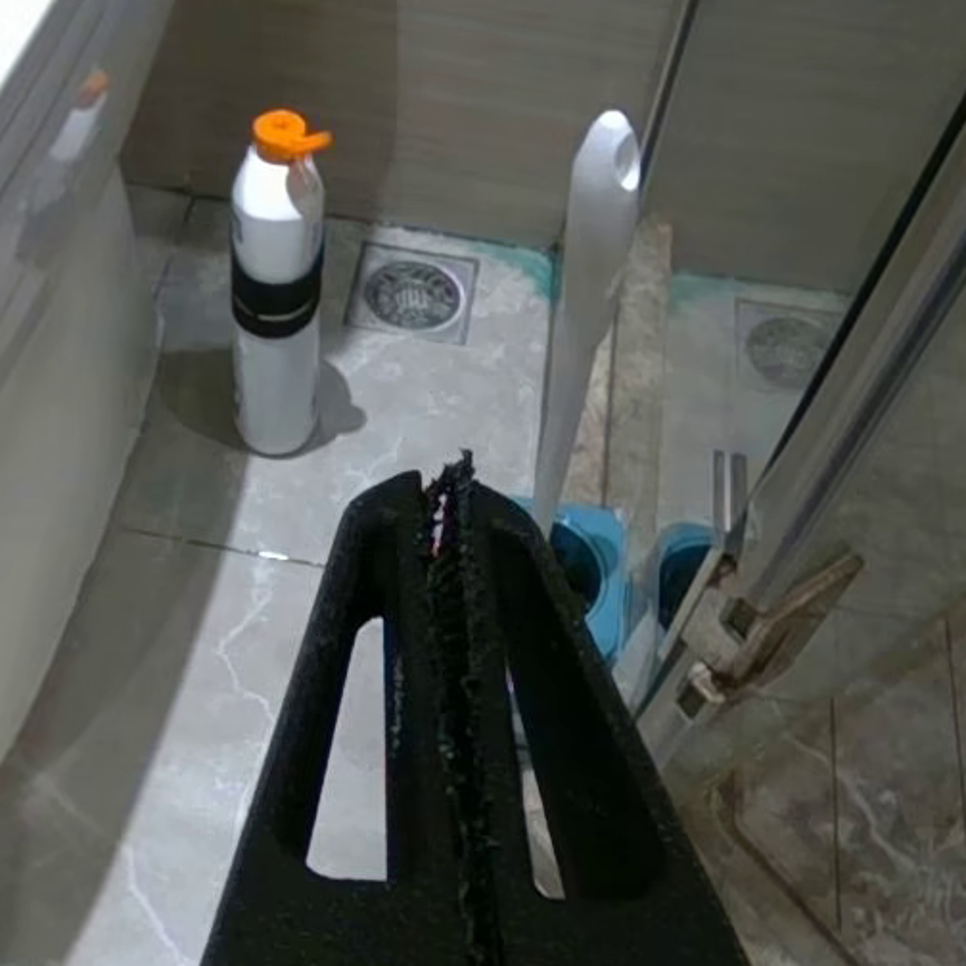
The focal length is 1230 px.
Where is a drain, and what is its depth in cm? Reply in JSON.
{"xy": [411, 290], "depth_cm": 98.9}
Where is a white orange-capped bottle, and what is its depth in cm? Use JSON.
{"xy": [275, 198], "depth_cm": 71.5}
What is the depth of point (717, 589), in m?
0.466
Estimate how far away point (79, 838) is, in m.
0.746
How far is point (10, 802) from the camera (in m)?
0.759
